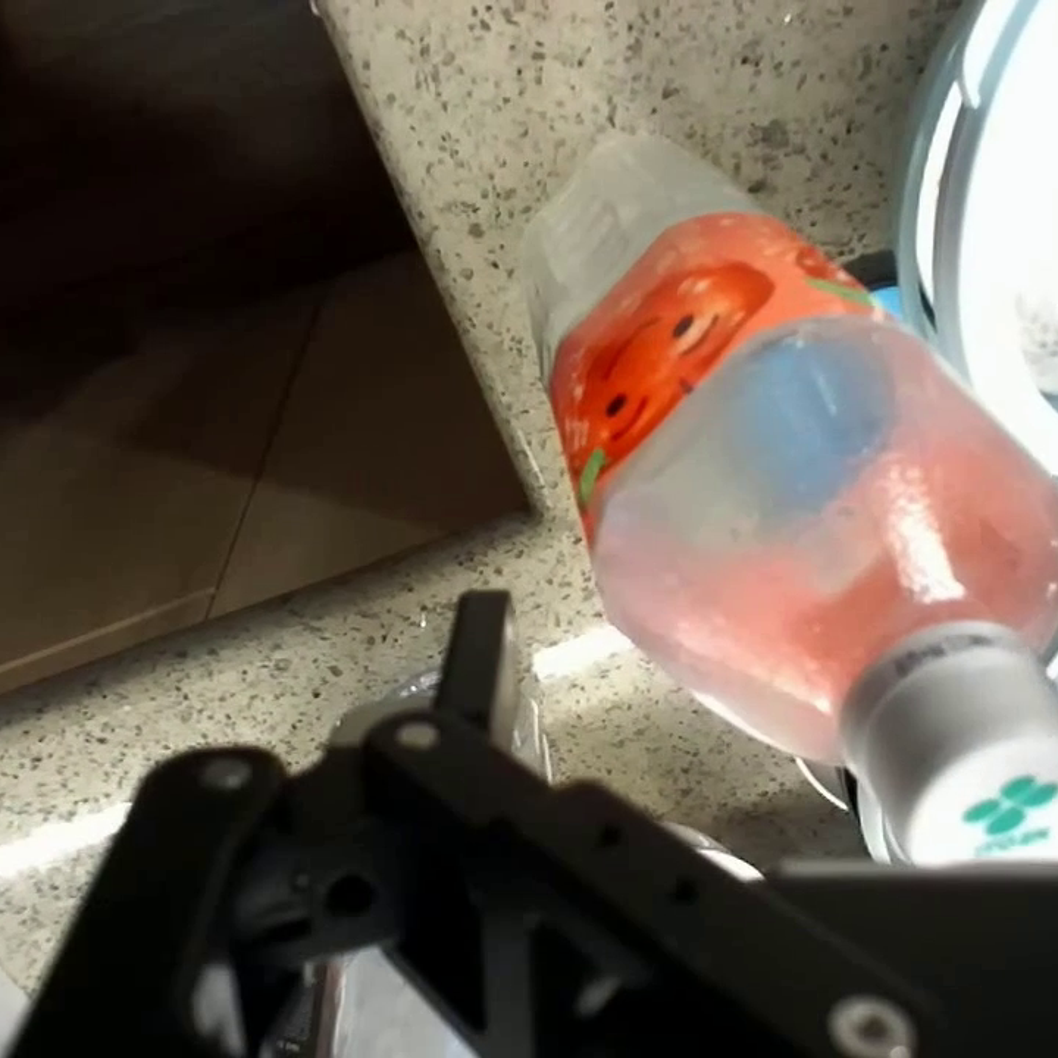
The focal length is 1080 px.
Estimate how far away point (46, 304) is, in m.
1.202
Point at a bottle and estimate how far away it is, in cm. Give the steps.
Position in the image: (830, 526)
Edge pixels: (682, 682), (947, 375)
Size in pixels = sqrt((947 - 682)^2 + (682 - 375)^2) = 406 px
Physical size: about 7.1 cm
Depth = focal length * physical size / size in pixels = 1080 * 7.1 / 406 = 18.9 cm
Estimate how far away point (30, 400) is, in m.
1.128
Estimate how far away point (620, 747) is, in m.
0.518
